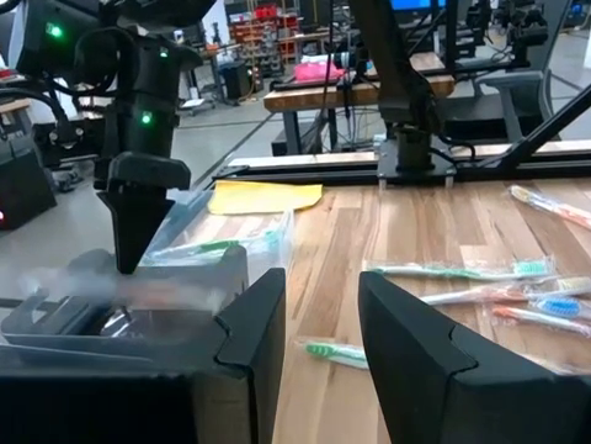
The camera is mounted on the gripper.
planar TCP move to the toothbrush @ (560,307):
Right: 25.0 cm, down: 14.8 cm
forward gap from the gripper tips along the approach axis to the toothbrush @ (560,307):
23.4 cm
